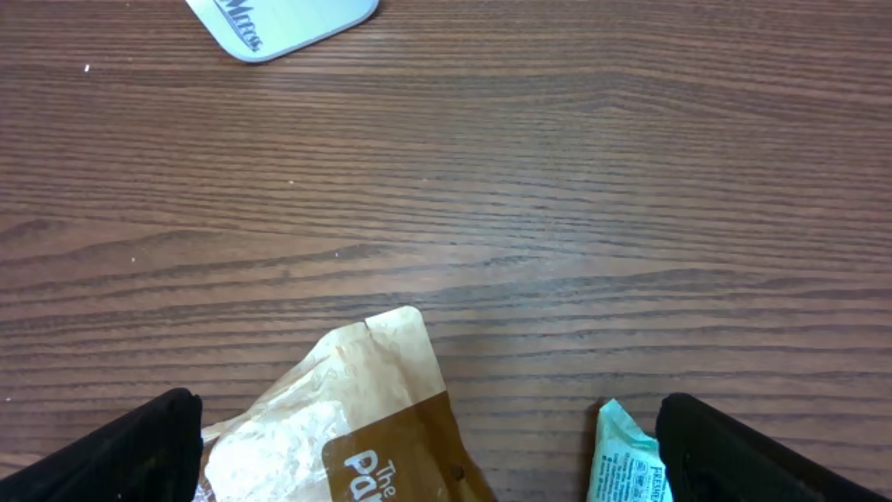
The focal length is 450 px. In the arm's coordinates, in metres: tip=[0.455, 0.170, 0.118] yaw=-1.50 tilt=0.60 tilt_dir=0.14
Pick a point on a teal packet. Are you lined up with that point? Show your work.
Teal packet: at (627, 467)
Going straight down, the gripper lands at: (455, 366)
Offset right in the picture ≈ 0.069 m
Offset up in the picture ≈ -0.036 m
Picture right, in the arm's axes = (cos(yaw), sin(yaw)) = (cos(-1.50), sin(-1.50)) = (0.071, -0.997)
Picture up, in the arm's axes = (-sin(yaw), cos(yaw)) = (0.997, 0.071)
Move = offset right * picture right + offset up * picture up = 0.069 * (0.071, -0.997) + (-0.036) * (0.997, 0.071) = (-0.031, -0.071) m
Target = tip + move = (0.455, 0.170) + (-0.031, -0.071) = (0.424, 0.099) m
Distance to move = sqrt((-0.031)^2 + (-0.071)^2) = 0.077 m
Lined up (within 0.02 m)? 0.077 >= 0.02, so no
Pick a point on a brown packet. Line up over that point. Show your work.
Brown packet: at (363, 417)
Going straight down, the gripper lands at: (455, 366)
Offset right in the picture ≈ -0.040 m
Offset up in the picture ≈ -0.020 m
Picture right, in the arm's axes = (cos(yaw), sin(yaw)) = (cos(-1.50), sin(-1.50)) = (0.071, -0.997)
Picture up, in the arm's axes = (-sin(yaw), cos(yaw)) = (0.997, 0.071)
Move = offset right * picture right + offset up * picture up = -0.040 * (0.071, -0.997) + (-0.020) * (0.997, 0.071) = (-0.023, 0.038) m
Target = tip + move = (0.455, 0.170) + (-0.023, 0.038) = (0.432, 0.208) m
Distance to move = sqrt((-0.023)^2 + 0.038^2) = 0.044 m
Lined up to begin with (within 0.02 m)? 0.044 >= 0.02, so no
